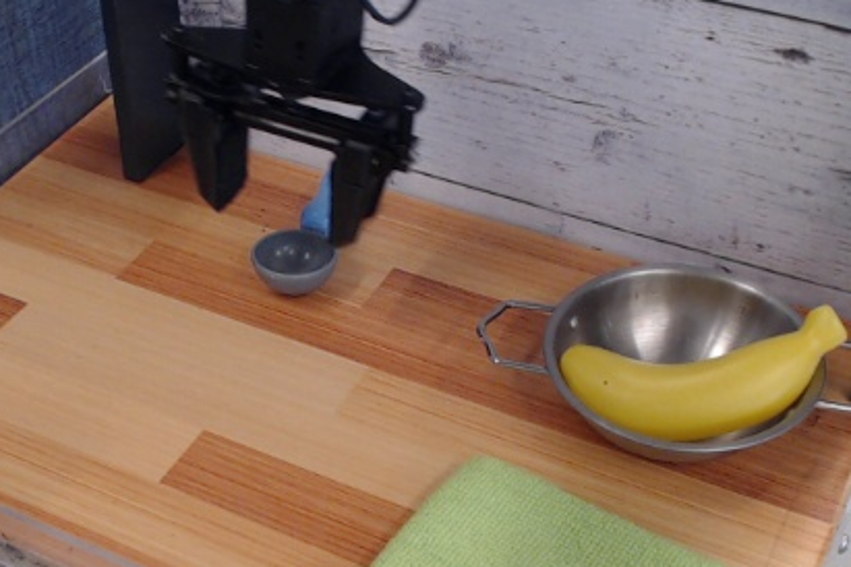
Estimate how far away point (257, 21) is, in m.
0.440
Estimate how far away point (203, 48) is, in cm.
46.6
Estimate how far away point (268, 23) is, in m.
0.439
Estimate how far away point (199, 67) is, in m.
0.477
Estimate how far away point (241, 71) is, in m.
0.458
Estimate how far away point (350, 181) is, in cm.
46.7
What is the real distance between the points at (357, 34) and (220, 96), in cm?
5.7
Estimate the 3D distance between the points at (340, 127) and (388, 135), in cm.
1.8
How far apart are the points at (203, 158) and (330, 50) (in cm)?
6.9
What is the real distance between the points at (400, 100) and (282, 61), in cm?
4.4
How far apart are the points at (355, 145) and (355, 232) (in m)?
0.040
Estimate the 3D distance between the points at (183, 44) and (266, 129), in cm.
4.3
